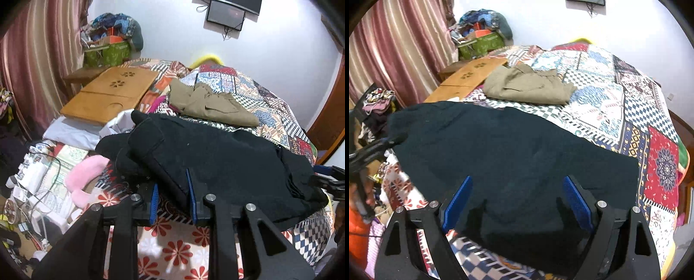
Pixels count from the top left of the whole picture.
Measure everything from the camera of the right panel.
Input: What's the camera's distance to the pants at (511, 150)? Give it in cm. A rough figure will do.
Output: about 18 cm
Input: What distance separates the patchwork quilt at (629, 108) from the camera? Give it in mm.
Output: about 258 mm
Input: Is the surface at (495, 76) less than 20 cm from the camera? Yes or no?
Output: no
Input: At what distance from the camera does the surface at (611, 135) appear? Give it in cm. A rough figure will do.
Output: about 24 cm
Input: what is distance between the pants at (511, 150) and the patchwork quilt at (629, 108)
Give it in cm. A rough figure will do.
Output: about 34 cm
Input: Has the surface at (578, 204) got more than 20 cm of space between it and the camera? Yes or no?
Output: no
